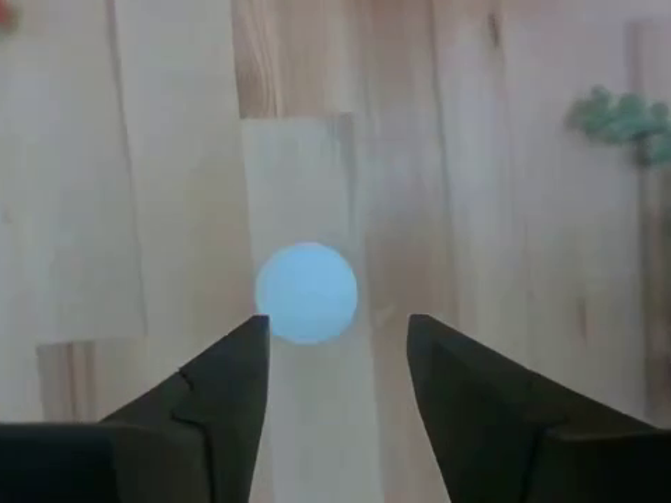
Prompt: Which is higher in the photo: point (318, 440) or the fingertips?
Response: The fingertips.

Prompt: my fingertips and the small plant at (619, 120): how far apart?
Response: 15.3 centimeters.

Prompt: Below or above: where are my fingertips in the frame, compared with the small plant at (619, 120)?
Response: Below.

